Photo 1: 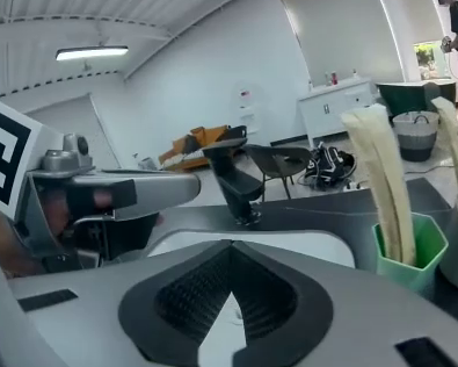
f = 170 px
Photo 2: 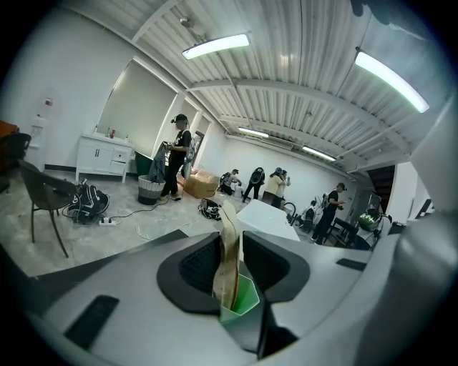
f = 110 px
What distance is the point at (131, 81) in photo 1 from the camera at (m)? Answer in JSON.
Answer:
{"value_m": 3.59}
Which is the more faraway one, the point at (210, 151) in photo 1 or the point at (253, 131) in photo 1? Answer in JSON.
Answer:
{"value": "point at (253, 131) in photo 1"}
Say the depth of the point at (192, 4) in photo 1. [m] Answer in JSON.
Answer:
{"value_m": 1.95}
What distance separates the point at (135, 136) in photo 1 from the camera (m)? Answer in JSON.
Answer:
{"value_m": 4.01}
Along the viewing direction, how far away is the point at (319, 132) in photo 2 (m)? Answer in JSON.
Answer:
{"value_m": 2.42}
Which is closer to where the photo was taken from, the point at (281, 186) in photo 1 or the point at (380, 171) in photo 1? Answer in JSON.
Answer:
{"value": "point at (380, 171) in photo 1"}
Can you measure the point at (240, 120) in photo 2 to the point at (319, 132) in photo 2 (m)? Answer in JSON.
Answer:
{"value_m": 2.61}
